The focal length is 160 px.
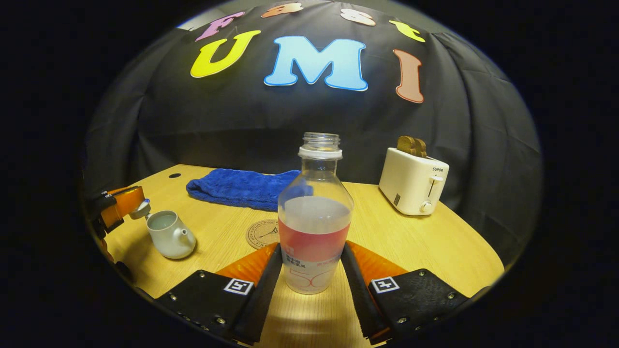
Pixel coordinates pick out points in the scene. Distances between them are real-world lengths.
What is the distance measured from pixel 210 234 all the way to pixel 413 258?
349 mm

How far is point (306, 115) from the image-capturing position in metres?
0.480

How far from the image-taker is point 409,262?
0.176 meters

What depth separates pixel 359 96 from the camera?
17.46 inches

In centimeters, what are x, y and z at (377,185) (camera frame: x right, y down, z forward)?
(24.7, 3.1, 53.8)

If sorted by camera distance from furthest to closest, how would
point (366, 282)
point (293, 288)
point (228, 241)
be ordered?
1. point (228, 241)
2. point (293, 288)
3. point (366, 282)

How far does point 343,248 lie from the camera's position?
0.120 meters

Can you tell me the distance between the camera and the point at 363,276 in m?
0.079

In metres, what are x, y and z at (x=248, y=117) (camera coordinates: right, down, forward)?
(-0.223, -0.247, 0.490)

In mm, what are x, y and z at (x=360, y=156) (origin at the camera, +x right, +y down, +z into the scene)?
(173, -84, 517)

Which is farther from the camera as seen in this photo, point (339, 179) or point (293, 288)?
point (339, 179)

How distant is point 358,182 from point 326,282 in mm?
464

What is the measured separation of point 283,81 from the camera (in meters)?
0.438

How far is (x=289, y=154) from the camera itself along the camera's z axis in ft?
1.746

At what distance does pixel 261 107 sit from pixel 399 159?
478 millimetres

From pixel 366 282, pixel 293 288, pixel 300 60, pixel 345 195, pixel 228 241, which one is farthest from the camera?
pixel 300 60

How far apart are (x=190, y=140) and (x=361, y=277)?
0.765 meters

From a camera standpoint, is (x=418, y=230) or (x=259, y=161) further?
(x=259, y=161)

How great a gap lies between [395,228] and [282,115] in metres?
0.500

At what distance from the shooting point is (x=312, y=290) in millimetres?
125

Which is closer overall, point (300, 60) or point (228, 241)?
point (228, 241)

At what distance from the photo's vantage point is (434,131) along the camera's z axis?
1.460 ft

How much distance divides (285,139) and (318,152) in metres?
0.447
